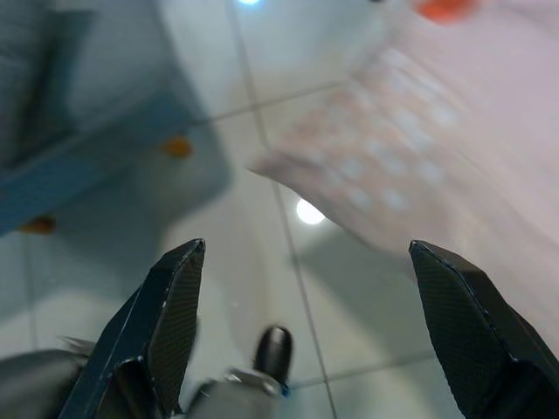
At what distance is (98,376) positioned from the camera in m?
0.06

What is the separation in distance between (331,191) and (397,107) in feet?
0.27

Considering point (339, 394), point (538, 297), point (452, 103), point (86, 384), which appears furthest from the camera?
point (339, 394)

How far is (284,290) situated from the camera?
0.67 meters

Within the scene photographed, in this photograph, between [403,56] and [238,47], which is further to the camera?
[238,47]

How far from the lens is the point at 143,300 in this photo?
7.8cm

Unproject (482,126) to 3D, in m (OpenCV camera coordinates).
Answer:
(0.123, -0.048, 0.214)

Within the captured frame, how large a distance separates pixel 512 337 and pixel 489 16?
24.2 centimetres

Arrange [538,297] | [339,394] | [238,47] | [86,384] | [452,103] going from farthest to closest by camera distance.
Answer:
1. [238,47]
2. [339,394]
3. [452,103]
4. [538,297]
5. [86,384]

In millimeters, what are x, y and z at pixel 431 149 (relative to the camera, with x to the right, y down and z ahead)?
(97, -36, 228)

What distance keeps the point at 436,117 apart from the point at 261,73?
2.067 feet

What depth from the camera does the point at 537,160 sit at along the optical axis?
0.20 metres

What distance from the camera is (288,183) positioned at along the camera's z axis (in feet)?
1.13

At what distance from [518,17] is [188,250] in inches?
10.09

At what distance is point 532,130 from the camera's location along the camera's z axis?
7.98 inches

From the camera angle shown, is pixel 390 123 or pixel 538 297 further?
pixel 390 123

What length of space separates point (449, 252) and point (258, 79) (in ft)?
2.48

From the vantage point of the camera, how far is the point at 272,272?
0.68 metres

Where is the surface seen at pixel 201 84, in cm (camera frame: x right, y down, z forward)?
(-17.7, -27.4, 79.7)

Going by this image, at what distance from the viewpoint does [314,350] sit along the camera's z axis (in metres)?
0.65

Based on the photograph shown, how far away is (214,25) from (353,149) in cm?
71.1

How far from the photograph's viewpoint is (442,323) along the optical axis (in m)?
0.09
